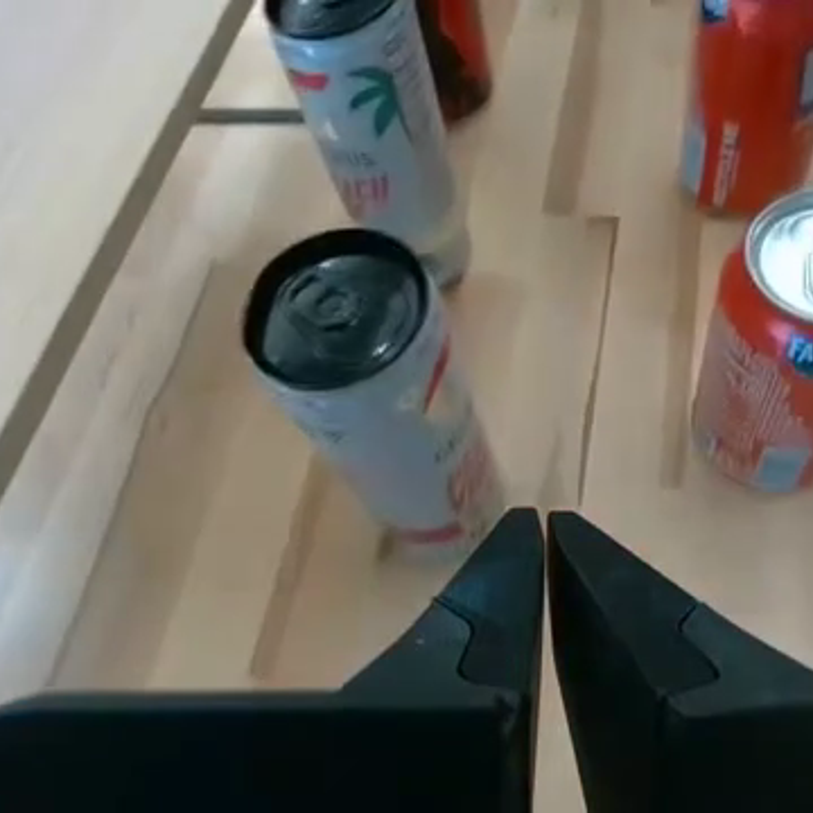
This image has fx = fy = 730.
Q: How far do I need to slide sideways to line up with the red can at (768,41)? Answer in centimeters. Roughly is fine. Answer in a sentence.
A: The horizontal offset in the image from the tool tip to the red can at (768,41) is 11 centimeters right.
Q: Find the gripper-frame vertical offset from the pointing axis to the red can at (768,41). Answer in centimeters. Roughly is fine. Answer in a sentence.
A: The TCP, moving up or down in the end effector's frame to center on the red can at (768,41), needs to go 10 centimeters up.
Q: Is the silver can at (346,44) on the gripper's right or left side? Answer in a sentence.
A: With respect to the fingers, the silver can at (346,44) is located on the left.
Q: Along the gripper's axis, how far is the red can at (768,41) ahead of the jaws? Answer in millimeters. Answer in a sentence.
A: Along where the gripper points, the separation between its tips and the red can at (768,41) is 235 millimeters.
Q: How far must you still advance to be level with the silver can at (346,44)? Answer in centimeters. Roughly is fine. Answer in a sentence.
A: The approach depth from the fingertips to the silver can at (346,44) is about 20 centimeters.
